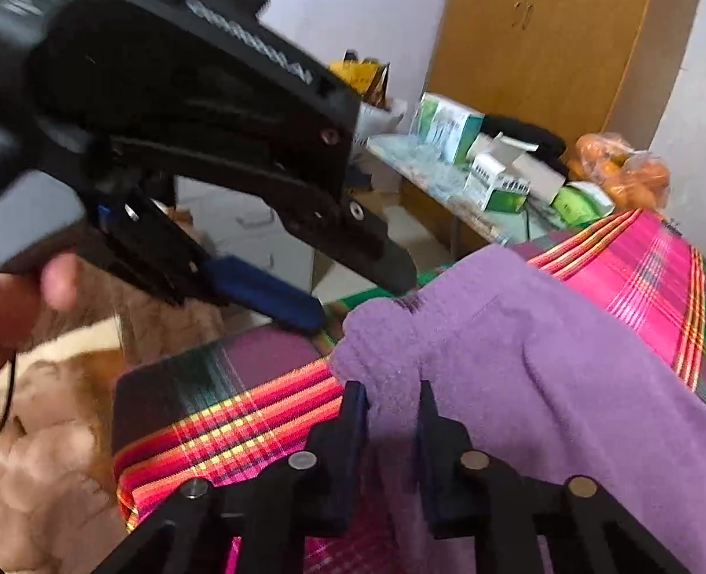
how far away is the spot at pixel [344, 424] from the camera in this shot
Measure in m. Answer in JSON.
Answer:
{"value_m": 0.092}
how far apart the spot at pixel [344, 424] and the spot at pixel [289, 58]
Measure in m. Answer in JSON.
Answer:
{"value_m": 0.093}
Is the spot at pixel [289, 58] more remote from the camera than the spot at pixel [156, 228]? Answer in JSON.
Answer:
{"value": false}
